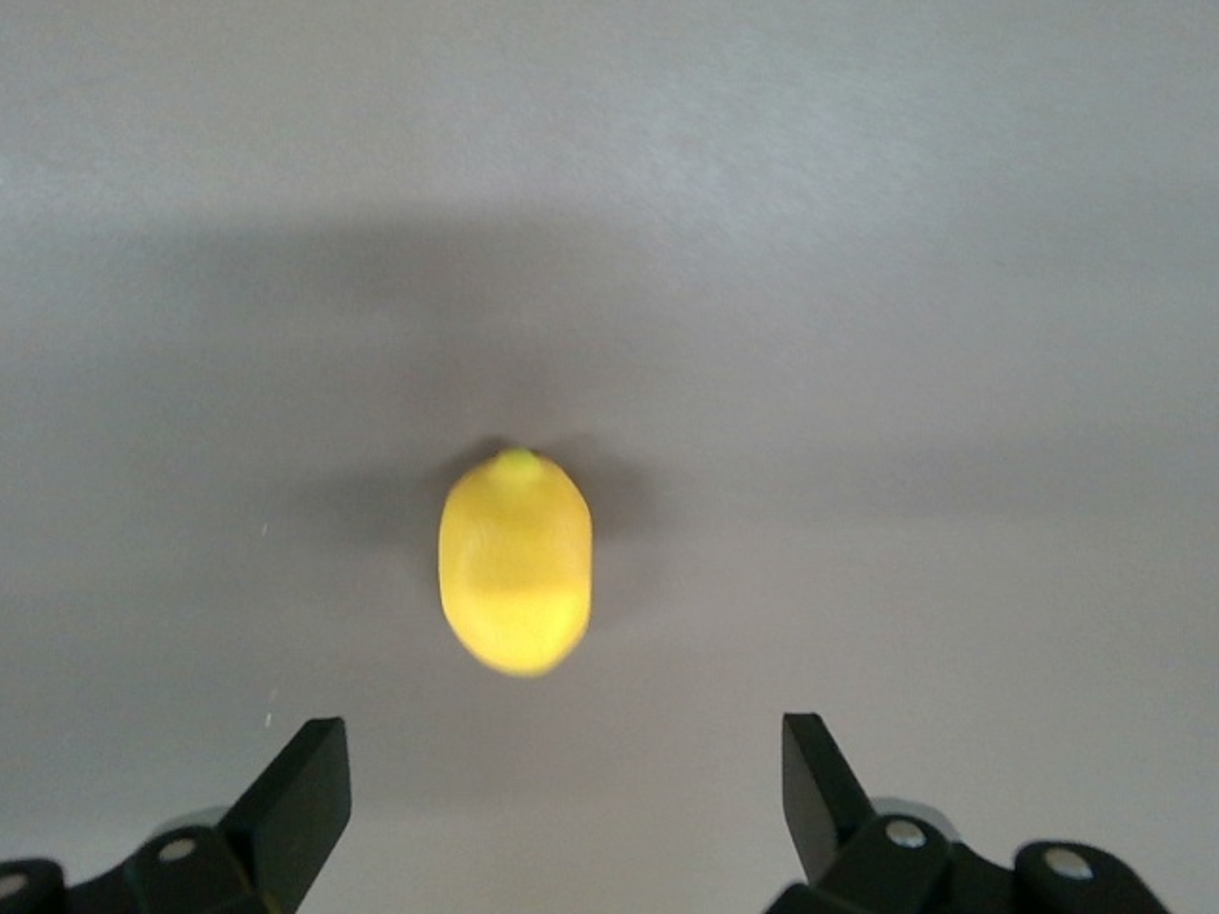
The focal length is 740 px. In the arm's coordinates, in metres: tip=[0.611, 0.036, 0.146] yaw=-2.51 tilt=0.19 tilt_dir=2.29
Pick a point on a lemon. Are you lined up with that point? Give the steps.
Lemon: pixel (513, 560)
Going straight down, the gripper lands at: (576, 526)
Gap right in the picture ≈ -0.022 m
Gap up in the picture ≈ -0.006 m
Picture right, in the arm's axes = (cos(yaw), sin(yaw)) = (cos(-2.51), sin(-2.51)) = (-0.807, -0.590)
Picture up, in the arm's axes = (-sin(yaw), cos(yaw)) = (0.590, -0.807)
Move = gap right × picture right + gap up × picture up = -0.022 × (-0.807, -0.590) + (-0.006) × (0.590, -0.807) = (0.014, 0.018) m
Target = tip + move = (0.611, 0.036) + (0.014, 0.018) = (0.625, 0.054) m
Distance to move = √(0.014² + 0.018²) = 0.023 m
Lined up (within 0.02 m)? 0.023 ≥ 0.02, so no
